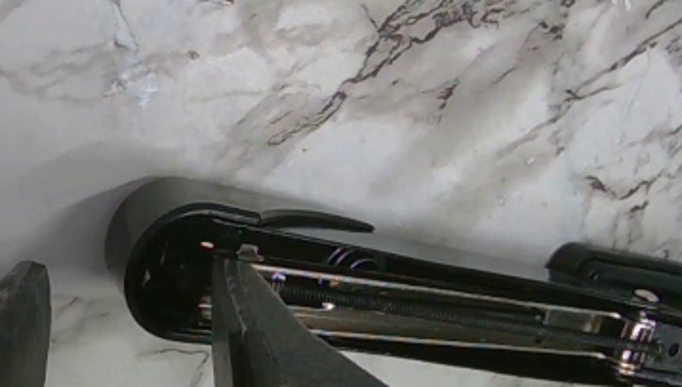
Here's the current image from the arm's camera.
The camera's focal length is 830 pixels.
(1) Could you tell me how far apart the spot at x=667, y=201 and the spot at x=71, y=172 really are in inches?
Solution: 7.2 inches
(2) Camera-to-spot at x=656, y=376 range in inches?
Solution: 9.4 inches
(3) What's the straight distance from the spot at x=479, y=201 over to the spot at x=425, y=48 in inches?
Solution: 1.8 inches
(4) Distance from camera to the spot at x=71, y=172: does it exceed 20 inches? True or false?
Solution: false
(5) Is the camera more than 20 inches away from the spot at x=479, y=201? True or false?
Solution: false
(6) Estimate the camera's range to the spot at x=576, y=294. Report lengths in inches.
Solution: 8.4 inches
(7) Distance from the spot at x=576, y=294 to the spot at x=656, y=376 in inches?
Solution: 1.7 inches
